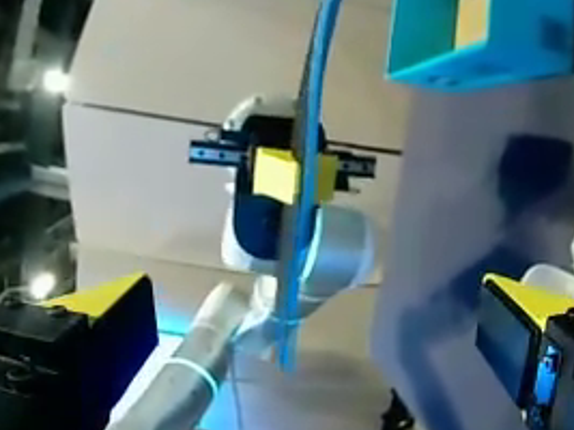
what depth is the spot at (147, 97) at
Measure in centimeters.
It's roughly 170.2 centimeters from the lens.

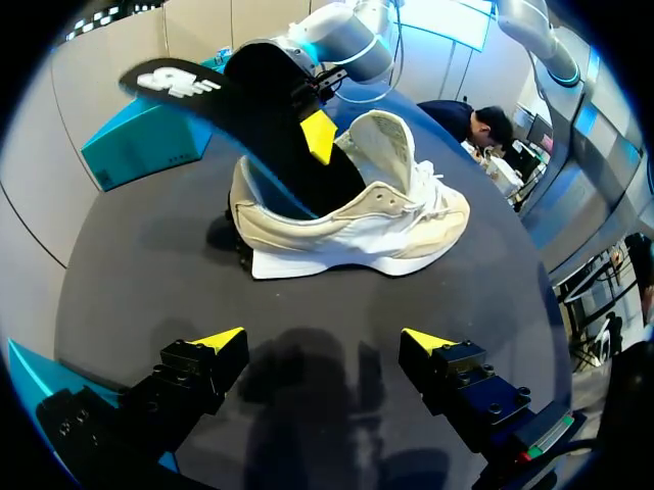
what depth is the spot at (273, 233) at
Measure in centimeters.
It's roughly 17.4 centimeters from the lens.

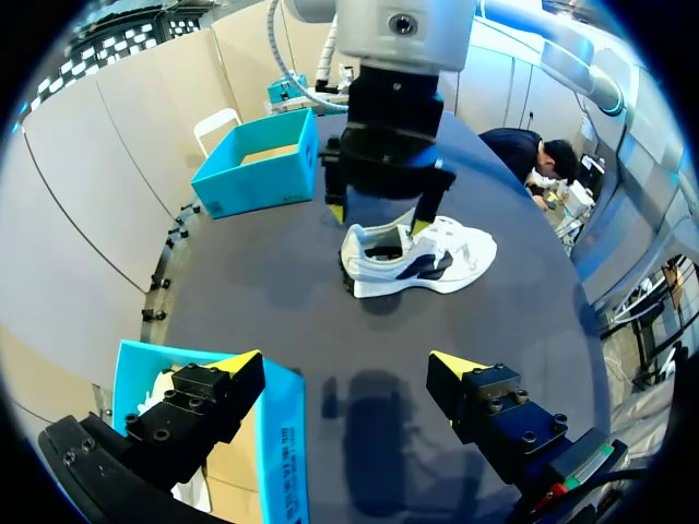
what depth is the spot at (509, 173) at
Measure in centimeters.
It's roughly 57.3 centimeters from the lens.

